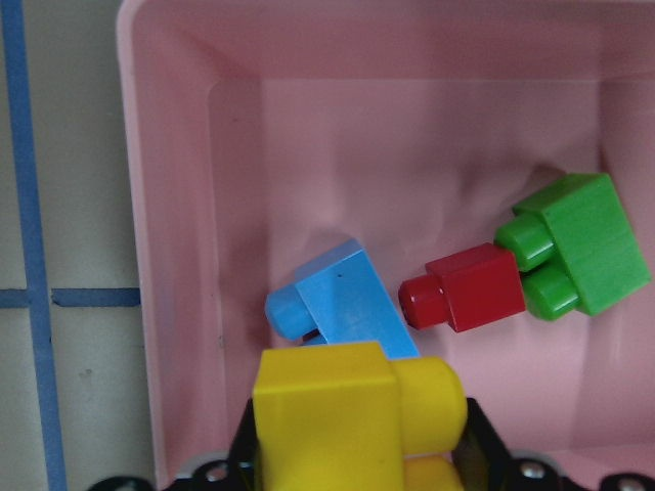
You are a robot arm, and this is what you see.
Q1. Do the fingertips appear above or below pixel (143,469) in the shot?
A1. above

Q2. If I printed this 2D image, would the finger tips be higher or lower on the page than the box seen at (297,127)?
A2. lower

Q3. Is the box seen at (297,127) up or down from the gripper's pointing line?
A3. up

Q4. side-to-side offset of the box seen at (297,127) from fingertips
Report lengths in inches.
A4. left by 1.2 inches

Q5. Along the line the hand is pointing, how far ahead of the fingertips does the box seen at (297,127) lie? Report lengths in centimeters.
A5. 9.5 centimeters

